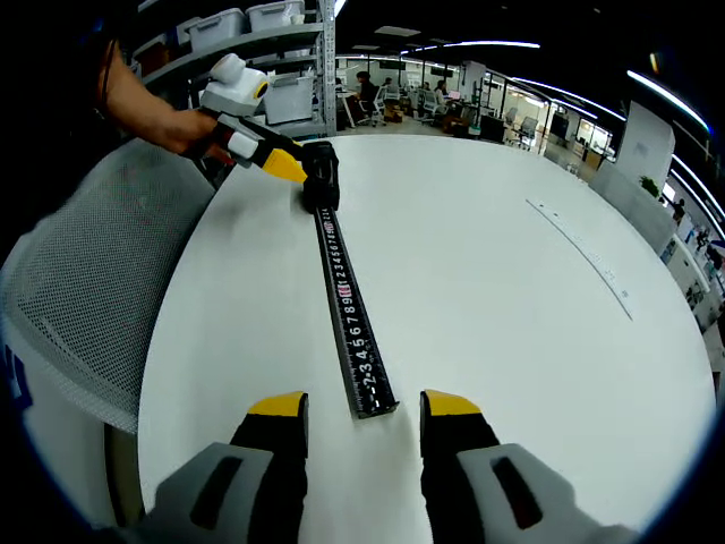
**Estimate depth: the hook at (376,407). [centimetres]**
13.2

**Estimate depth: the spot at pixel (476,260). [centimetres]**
24.7

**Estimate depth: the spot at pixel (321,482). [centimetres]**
10.8

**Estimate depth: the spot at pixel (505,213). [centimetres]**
32.8

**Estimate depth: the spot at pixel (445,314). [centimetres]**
19.8

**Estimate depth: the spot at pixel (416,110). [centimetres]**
430.4

